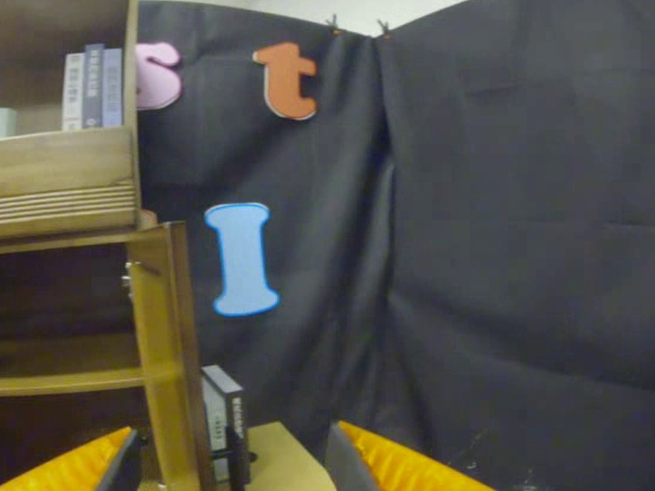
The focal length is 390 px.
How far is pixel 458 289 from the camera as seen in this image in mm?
473

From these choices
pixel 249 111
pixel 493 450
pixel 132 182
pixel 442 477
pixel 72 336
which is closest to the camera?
pixel 442 477

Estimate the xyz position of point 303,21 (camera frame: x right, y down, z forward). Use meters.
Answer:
(-0.010, -0.461, 0.586)

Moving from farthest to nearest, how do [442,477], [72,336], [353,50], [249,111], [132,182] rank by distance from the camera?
[353,50] → [249,111] → [72,336] → [132,182] → [442,477]

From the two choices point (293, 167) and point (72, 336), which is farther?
point (293, 167)

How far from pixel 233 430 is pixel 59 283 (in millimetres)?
260

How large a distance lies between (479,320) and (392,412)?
0.234 metres

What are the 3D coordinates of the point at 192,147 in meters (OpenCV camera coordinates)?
(-0.165, -0.146, 0.449)

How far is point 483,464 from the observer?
0.403 metres

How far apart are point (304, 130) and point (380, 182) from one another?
142mm

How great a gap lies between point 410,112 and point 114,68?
421 mm

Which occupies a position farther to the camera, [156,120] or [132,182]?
[156,120]

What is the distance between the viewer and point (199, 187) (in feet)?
1.476

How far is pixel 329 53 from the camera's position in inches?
23.28

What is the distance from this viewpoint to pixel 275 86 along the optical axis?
1.711 ft

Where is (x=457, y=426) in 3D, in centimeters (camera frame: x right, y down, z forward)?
(19.6, 26.7, 44.9)

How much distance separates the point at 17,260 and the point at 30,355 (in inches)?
5.12

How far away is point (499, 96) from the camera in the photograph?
43.2 centimetres

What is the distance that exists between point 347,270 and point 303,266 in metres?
0.067

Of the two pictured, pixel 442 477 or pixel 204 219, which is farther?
pixel 204 219

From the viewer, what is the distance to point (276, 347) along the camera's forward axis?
48.5 centimetres

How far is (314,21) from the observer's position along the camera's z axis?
24.10 inches

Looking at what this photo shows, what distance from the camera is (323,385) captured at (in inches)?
20.39
